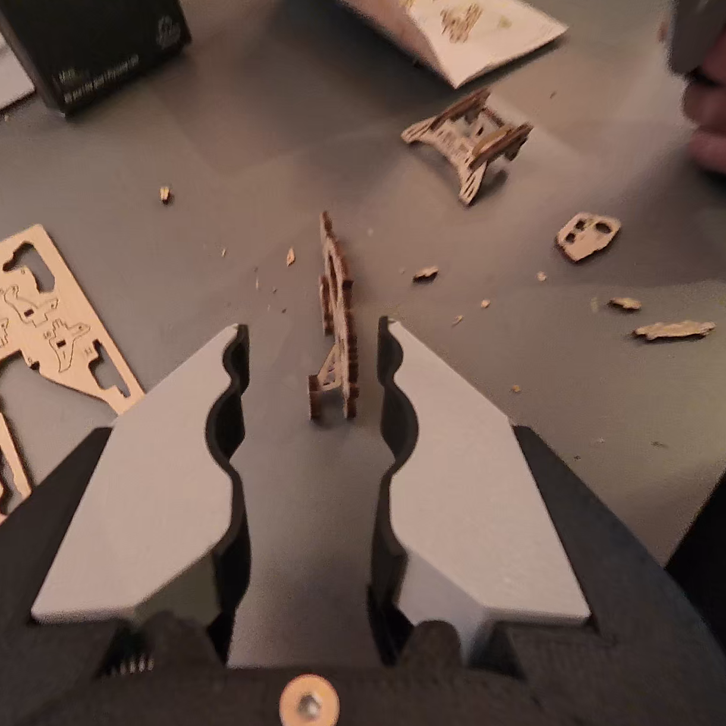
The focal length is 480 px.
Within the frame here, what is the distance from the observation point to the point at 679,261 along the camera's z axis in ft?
0.794

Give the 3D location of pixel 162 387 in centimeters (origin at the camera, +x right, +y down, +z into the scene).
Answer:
(-4.4, 0.6, 10.0)

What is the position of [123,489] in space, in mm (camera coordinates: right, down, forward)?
(-40, 21, 75)

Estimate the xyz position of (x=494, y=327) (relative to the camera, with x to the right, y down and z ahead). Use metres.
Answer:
(0.056, -0.015, 0.219)

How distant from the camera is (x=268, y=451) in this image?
186mm

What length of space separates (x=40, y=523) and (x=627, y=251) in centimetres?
25.8

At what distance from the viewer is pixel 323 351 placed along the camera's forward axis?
208 mm

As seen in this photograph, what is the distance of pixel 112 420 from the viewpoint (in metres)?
0.186

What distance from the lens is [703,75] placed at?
0.231 meters

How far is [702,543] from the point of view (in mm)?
199

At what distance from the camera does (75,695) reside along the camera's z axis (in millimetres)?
46

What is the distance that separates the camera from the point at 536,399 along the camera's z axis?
20.5 cm

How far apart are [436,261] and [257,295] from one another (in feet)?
0.283

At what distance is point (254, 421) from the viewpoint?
0.628 ft
